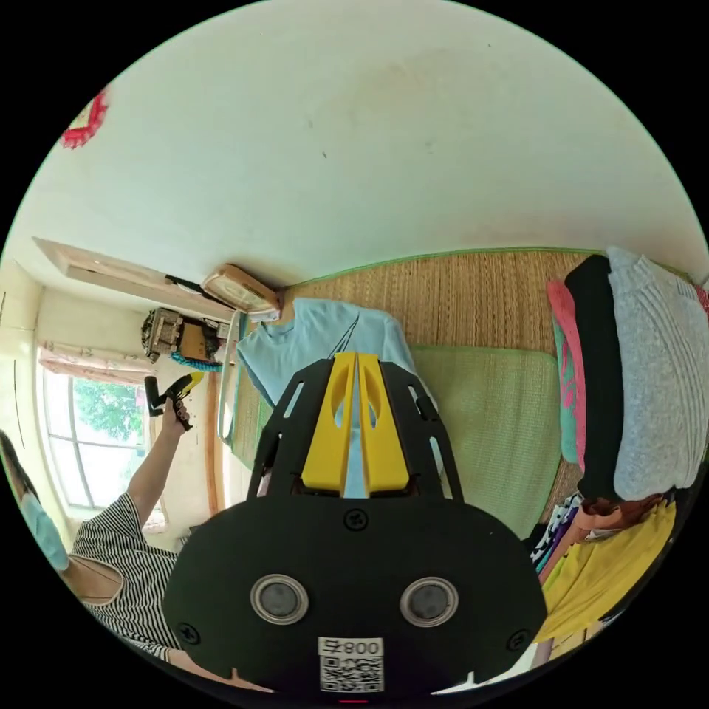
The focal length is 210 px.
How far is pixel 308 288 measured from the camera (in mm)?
891

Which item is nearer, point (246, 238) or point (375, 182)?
point (375, 182)

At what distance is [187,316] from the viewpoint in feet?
6.679

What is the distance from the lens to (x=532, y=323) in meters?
0.387

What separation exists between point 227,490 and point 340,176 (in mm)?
3796

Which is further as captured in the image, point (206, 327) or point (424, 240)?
point (206, 327)

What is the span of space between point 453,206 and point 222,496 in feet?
14.101

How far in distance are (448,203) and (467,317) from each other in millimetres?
289

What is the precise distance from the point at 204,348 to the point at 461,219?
2.845 meters

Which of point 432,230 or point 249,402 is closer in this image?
point 432,230

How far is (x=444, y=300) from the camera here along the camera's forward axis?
53.1 cm

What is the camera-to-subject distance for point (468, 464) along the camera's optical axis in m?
0.425

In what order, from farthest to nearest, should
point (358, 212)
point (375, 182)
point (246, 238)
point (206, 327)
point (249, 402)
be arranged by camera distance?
point (206, 327), point (249, 402), point (246, 238), point (358, 212), point (375, 182)

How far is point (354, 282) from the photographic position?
731 millimetres

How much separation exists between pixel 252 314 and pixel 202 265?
16.67 inches

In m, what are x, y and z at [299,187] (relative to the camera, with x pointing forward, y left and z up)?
(0.379, 0.130, 0.415)

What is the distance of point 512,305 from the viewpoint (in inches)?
16.59

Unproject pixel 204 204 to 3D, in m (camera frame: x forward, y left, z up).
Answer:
(0.410, 0.448, 0.467)

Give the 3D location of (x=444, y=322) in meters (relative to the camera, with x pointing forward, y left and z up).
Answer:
(0.526, -0.251, 0.106)

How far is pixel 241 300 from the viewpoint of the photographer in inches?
39.54

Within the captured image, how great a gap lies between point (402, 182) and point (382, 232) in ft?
0.607

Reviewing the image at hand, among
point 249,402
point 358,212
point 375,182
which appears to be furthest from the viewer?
point 249,402

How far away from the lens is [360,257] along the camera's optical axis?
2.171 feet
